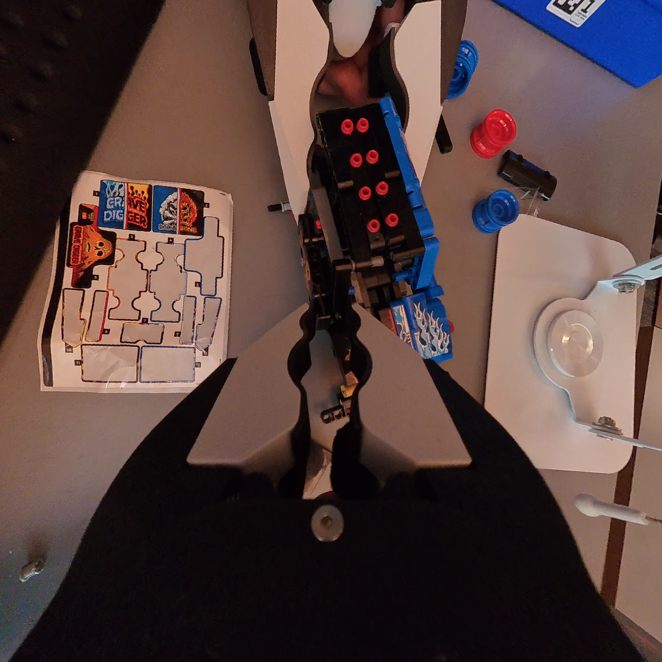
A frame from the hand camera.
Query: How far back from the lens is the spot at <192, 425> (inches)? A rough figure will do.
Result: 3 inches
Query: What distance is the spot at <24, 372> from the camera at (inches)? A rough figure will do.
Result: 7 inches
Query: The spot at <16, 171>: how much farther than the spot at <411, 460> (inches)? A rough figure will do.
Result: 4 inches
Query: How far back from the lens is the spot at <465, 325> (inches)? A rough figure will do.
Result: 10 inches
Query: Is it the spot at <607, 466> or the spot at <424, 294> that's farther from the camera?
Result: the spot at <607, 466>
